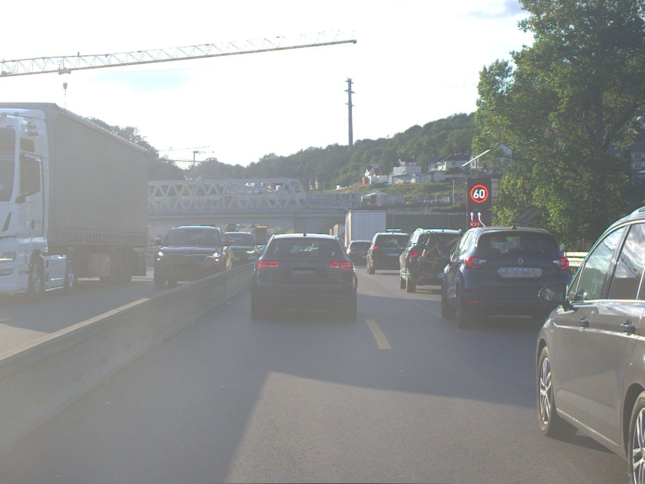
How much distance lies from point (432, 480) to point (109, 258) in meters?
26.7

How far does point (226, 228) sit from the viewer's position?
38293 millimetres

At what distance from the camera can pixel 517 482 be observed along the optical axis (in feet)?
26.9

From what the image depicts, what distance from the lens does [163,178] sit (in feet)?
141

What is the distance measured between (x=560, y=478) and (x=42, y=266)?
65.1 ft

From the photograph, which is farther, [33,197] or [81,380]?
[33,197]

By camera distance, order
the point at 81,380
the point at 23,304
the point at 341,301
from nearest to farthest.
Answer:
the point at 81,380, the point at 341,301, the point at 23,304

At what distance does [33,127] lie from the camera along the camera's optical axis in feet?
88.7

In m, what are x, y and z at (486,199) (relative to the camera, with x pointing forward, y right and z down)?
(75.48, 8.96, -2.29)

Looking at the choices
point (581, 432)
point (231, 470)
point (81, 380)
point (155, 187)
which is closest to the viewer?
point (231, 470)

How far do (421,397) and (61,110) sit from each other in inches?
741

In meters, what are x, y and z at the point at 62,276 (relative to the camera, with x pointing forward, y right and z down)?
(28.39, -5.34, 0.71)

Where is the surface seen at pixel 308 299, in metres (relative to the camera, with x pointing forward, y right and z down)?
(20.95, -0.21, 0.87)

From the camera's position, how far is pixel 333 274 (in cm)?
2080

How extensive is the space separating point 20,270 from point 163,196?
16.4 metres

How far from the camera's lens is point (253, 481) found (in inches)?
319

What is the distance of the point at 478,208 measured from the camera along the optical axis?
248 feet

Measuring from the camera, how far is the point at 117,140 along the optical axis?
35.1 metres

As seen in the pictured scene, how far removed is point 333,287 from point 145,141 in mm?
19421

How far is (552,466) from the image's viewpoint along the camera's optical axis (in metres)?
8.69

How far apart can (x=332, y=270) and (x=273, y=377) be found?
744 cm

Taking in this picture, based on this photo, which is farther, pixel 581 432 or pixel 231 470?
pixel 581 432

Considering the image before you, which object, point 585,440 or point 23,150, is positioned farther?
point 23,150
